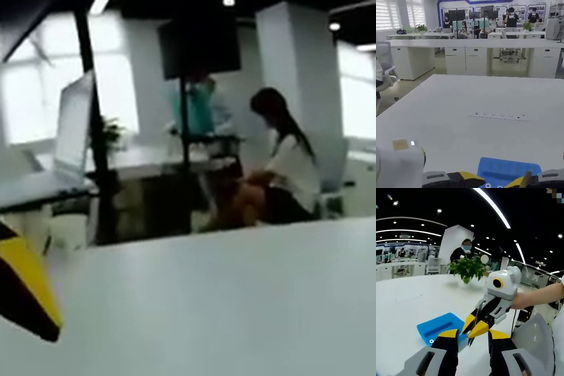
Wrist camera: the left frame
Question: the depth at the point at (55, 73) (m)? Just the number.
Answer: 4.05

Question: Which is farther from the spot the photo was taken from, the point at (138, 23) or the point at (136, 213)?
Answer: point at (138, 23)

Question: Compute the norm of the vector from the point at (153, 314) to the point at (55, 73). [m] Just the number.
Answer: 4.17

Question: How far away does the point at (26, 12) sit from the point where this was shot (m)? Just the number.
Answer: 0.71

Question: What depth would a depth sensor at the camera report for the point at (263, 34) (m)? Just the number.
Answer: 4.21

Question: Work out how far the point at (153, 314) is from the camera's viewpoint. [m] Just the number.
Answer: 0.46

Question: From the point at (211, 132), how far is the point at (26, 12) (m)? Just the number.
Answer: 1.26

Question: i need the depth for the point at (211, 132)
[m] Just the number.
Answer: 1.88

